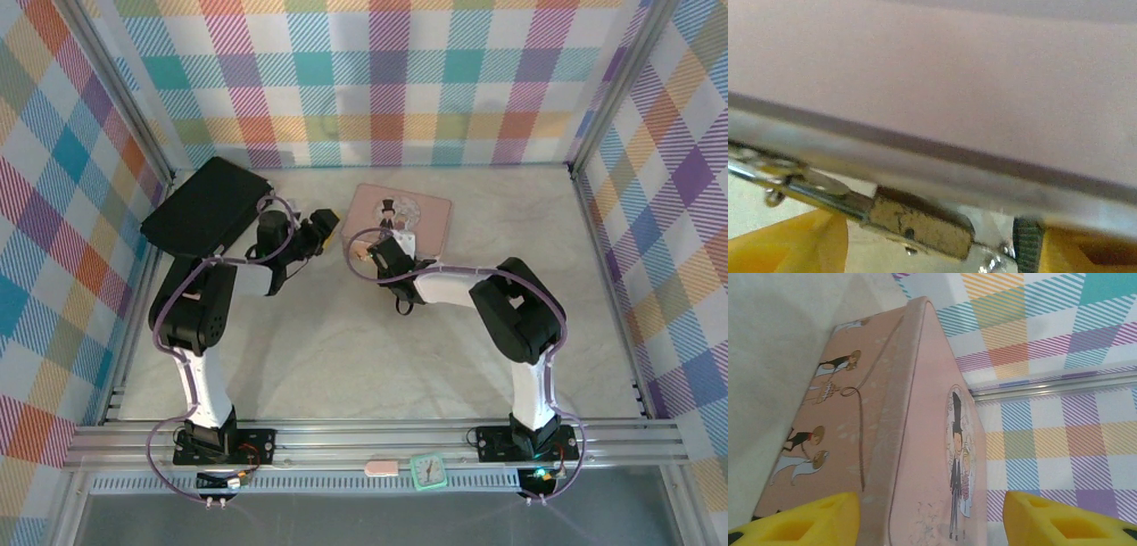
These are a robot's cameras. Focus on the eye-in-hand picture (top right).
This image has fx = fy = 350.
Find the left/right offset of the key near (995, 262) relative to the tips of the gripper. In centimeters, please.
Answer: 2.0 centimeters to the right.
